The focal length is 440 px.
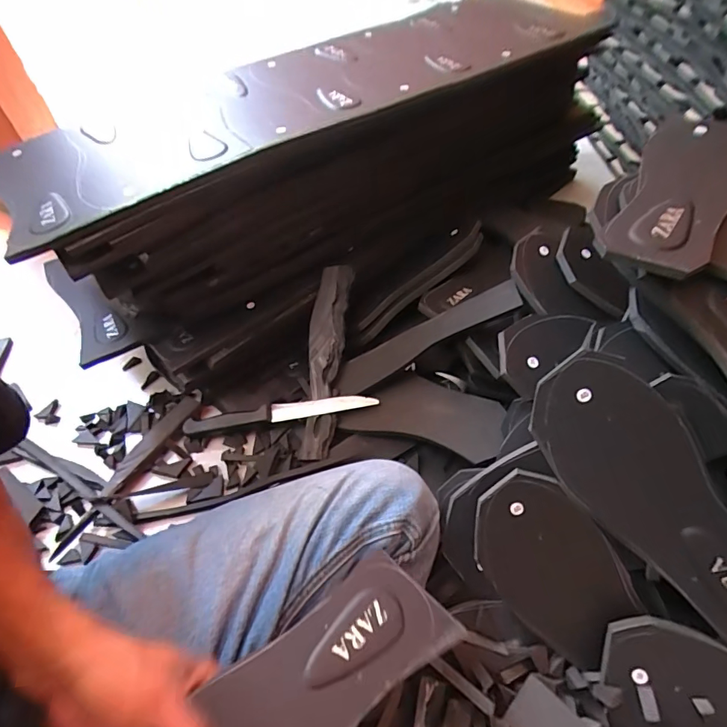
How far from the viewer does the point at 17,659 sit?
0.263 m

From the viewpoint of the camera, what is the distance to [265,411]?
0.557 meters

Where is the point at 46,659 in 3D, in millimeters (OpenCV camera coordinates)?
(-191, 179, 263)

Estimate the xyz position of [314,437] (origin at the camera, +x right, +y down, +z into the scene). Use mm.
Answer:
(-60, 91, 532)

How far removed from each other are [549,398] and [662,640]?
0.683 feet

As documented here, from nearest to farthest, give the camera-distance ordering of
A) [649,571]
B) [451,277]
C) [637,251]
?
[637,251] < [649,571] < [451,277]

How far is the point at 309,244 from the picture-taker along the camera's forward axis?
0.584m

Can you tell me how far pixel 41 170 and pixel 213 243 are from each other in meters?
0.265

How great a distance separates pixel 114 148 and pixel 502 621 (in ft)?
3.230

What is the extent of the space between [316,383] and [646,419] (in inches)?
14.46

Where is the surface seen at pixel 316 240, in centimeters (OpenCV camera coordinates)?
(-6.4, -16.6, 58.7)

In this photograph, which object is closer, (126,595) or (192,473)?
(126,595)

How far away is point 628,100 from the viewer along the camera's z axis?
0.859 meters

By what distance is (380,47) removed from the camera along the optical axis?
60.6 cm

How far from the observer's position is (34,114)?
80.0 cm

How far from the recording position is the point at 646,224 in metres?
0.356

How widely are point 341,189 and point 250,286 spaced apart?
0.171 metres

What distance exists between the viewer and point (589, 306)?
0.470 m

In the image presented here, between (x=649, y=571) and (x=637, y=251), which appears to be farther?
(x=649, y=571)

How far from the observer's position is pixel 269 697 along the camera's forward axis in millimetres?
274

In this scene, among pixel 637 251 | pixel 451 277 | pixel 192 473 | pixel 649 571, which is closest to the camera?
pixel 637 251

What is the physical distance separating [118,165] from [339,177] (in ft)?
1.864

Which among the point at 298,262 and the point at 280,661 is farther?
the point at 298,262
